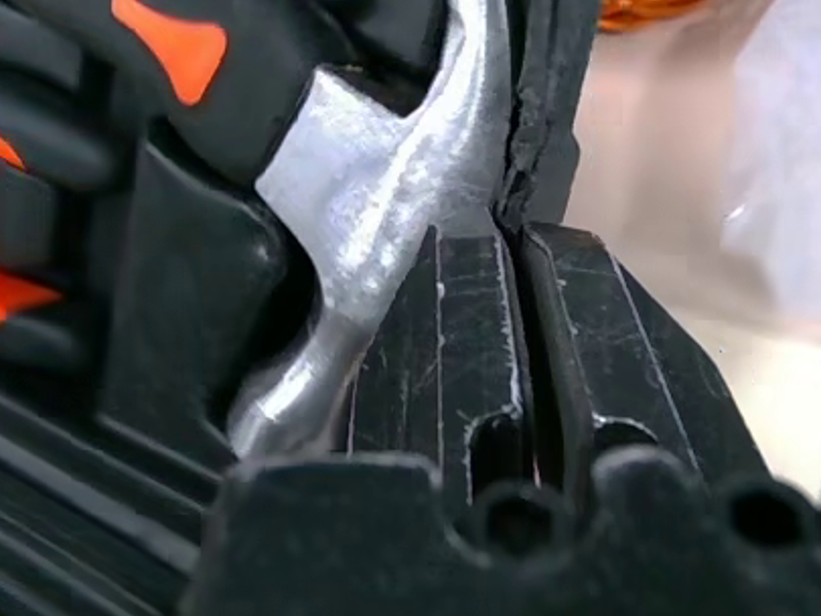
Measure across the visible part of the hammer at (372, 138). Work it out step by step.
True size ≈ 3.2 cm
Edges: (302, 106), (492, 192)
Size in the image = √((492 - 302)² + (192 - 106)²) = 209 px
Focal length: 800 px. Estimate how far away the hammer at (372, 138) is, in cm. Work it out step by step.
Depth = focal length × true size / size in the image = 800 × 3.2 / 209 = 12.2 cm
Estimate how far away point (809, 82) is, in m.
0.288
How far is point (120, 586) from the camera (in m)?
0.138
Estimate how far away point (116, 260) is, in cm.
15.5
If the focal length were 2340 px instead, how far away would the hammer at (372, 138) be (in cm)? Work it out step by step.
Depth = focal length × true size / size in the image = 2340 × 3.2 / 209 = 35.8 cm
